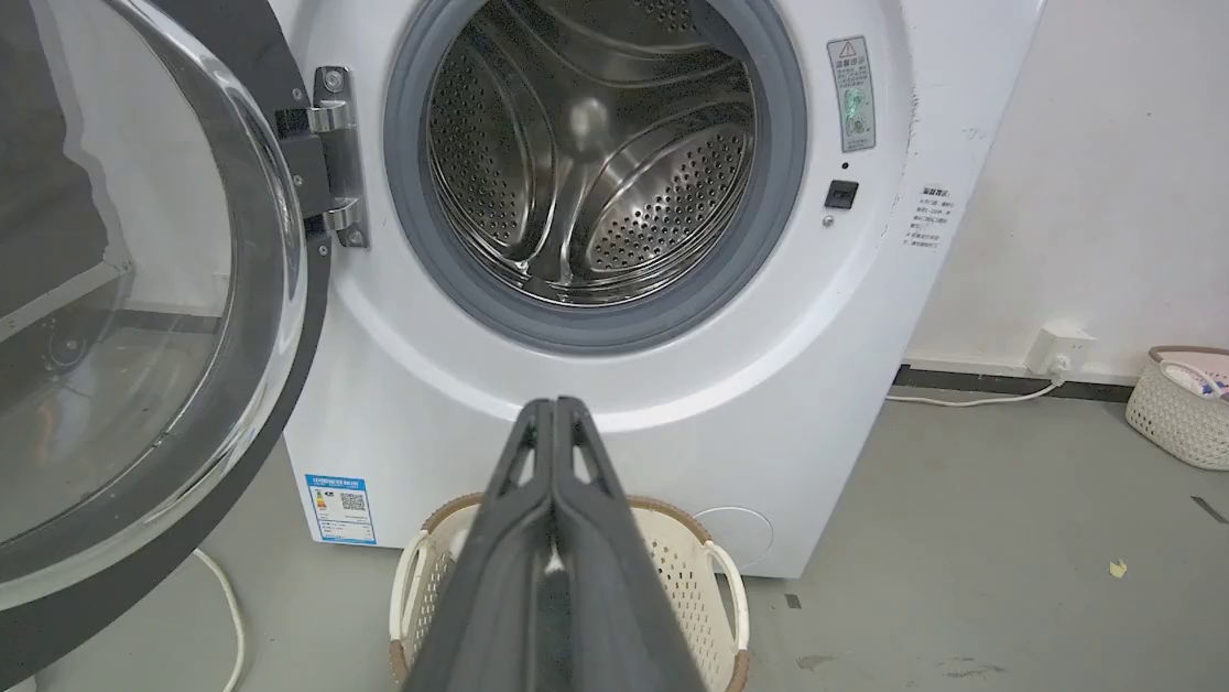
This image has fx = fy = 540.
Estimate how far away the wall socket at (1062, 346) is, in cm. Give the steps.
True size ≈ 11.7 cm
Edges: (1046, 376), (1075, 324)
Apparent size = √((1075 − 1046)² + (376 − 324)²) = 60 px
Depth = focal length × true size ÷ apparent size = 540 × 11.7 ÷ 60 = 105.3 cm
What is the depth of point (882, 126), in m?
0.40
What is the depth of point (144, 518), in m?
0.27
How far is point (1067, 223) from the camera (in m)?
0.93
